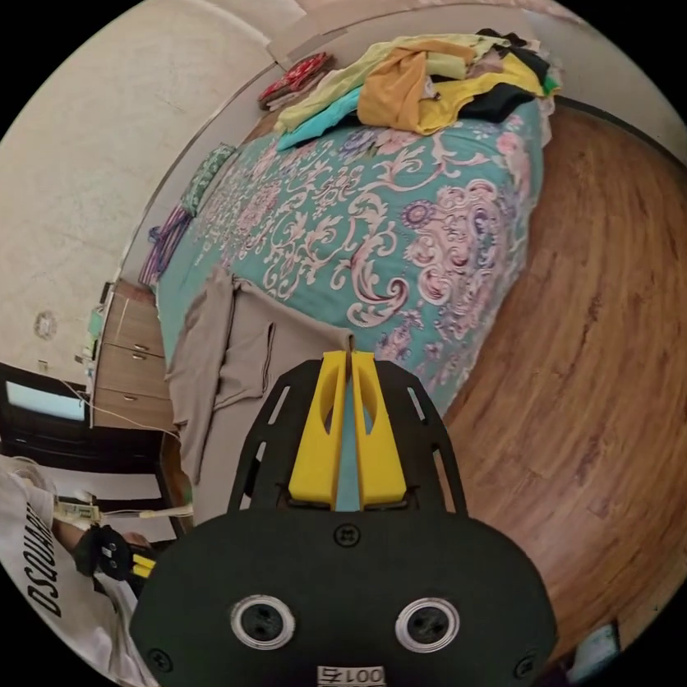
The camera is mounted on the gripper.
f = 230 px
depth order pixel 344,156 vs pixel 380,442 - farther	Pixel 344,156.
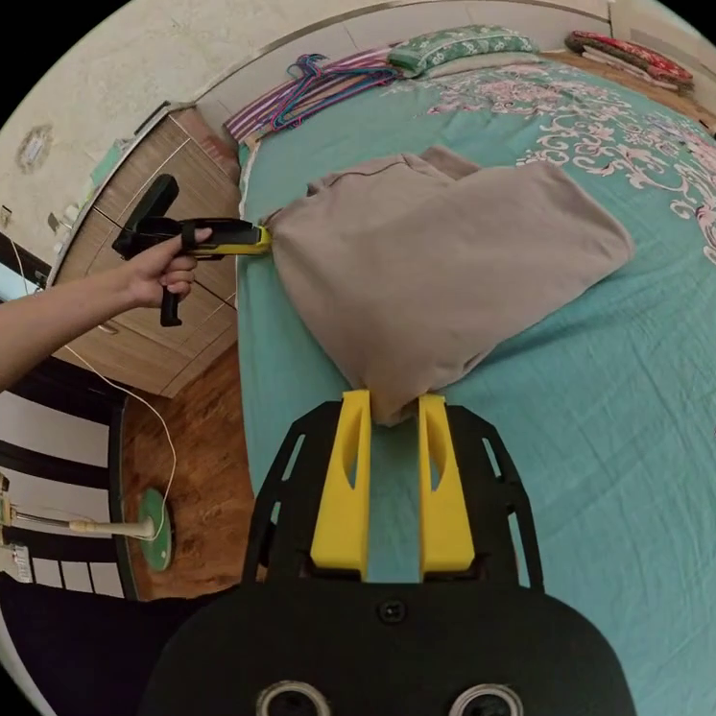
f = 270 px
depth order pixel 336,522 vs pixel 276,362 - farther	Pixel 276,362.
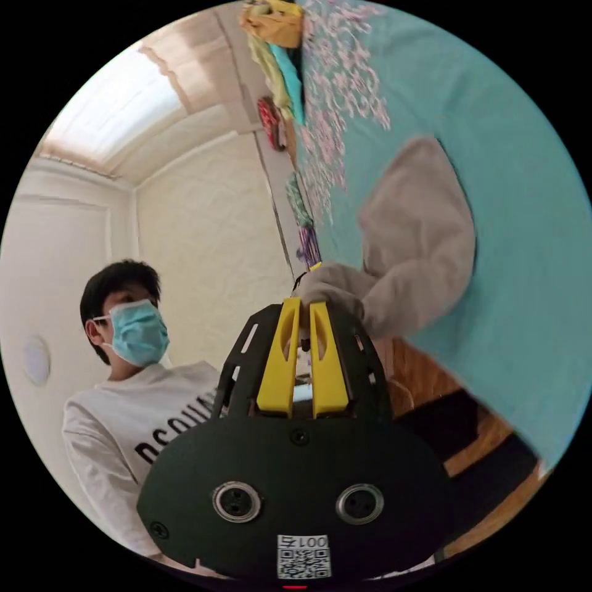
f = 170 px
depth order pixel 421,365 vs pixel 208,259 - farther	Pixel 208,259.
